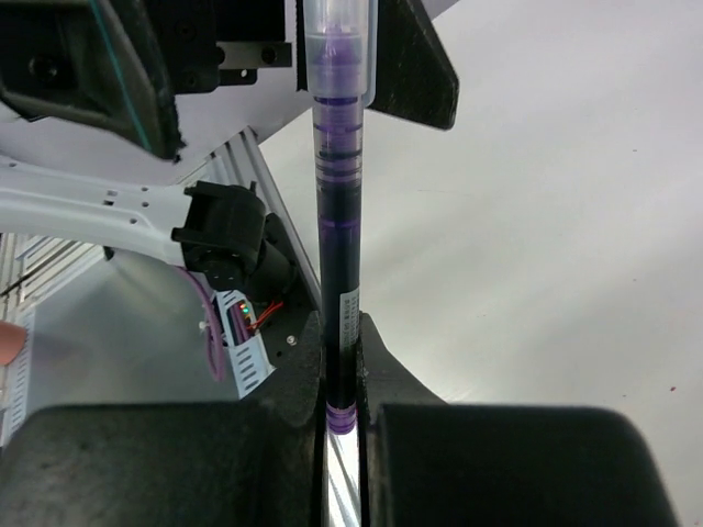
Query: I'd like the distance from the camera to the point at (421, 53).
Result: 107 mm.
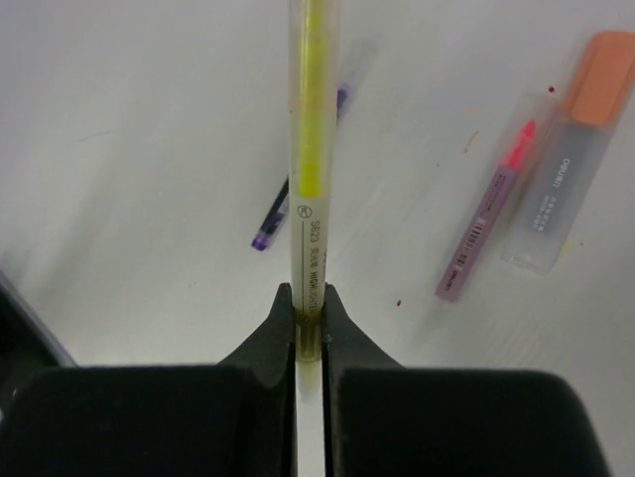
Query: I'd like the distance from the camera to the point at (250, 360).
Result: 80 mm.
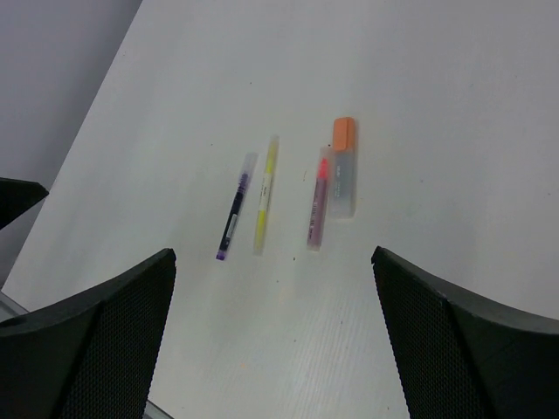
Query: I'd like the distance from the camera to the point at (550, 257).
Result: 270 mm.
